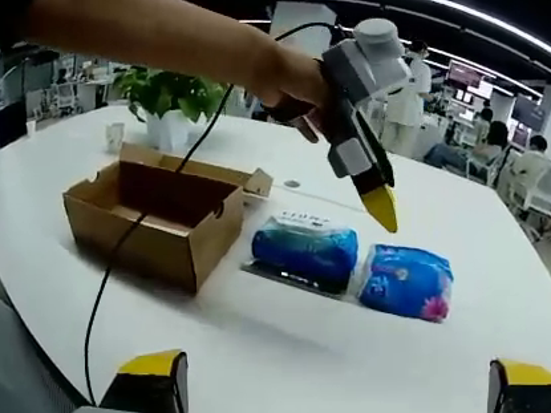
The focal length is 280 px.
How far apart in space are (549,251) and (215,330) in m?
3.410

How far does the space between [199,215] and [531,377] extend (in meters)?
0.482

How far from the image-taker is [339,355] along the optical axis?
0.280 meters

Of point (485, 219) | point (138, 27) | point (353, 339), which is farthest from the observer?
point (485, 219)

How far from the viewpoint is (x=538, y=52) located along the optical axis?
2841 mm

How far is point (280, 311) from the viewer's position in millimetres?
337

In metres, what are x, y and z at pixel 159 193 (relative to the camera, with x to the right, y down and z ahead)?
(-0.217, -0.027, 0.493)

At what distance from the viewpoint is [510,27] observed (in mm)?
2401

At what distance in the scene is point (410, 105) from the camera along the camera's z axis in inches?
92.90

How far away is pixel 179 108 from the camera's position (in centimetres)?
77.6

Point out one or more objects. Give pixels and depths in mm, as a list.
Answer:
- blue tissue pack (406, 280): 335 mm

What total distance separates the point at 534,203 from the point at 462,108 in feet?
4.754

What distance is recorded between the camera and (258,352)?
11.03 inches

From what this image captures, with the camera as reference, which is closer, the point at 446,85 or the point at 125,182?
the point at 125,182

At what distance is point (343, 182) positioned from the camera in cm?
72.8

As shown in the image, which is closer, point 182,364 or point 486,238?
point 182,364

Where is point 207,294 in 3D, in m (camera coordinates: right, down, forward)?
(-0.093, 0.112, 0.352)

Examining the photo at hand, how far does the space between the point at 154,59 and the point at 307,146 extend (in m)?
0.822
